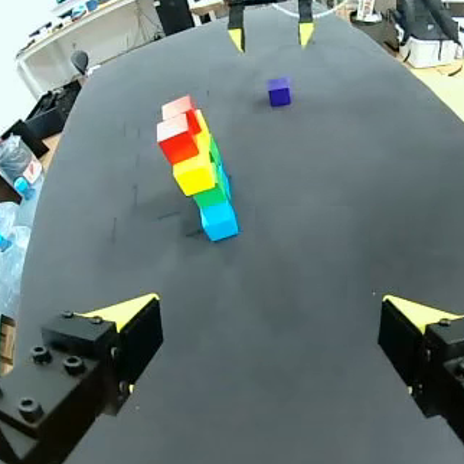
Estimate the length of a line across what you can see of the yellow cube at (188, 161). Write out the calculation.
True span ≈ 3.4 cm
Endpoints: (174, 164), (210, 158)
Apparent span = √((210 - 174)² + (164 - 158)²) = 36 px
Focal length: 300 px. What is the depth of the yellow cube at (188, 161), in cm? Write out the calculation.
Distance = focal length × true span / apparent span = 300 × 3.4 / 36 = 28.3 cm
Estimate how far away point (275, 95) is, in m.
0.431
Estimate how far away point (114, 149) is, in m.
0.462
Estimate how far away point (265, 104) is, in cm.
45.4
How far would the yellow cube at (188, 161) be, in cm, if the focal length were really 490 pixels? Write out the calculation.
Distance = focal length × true span / apparent span = 490 × 3.4 / 36 = 46.3 cm
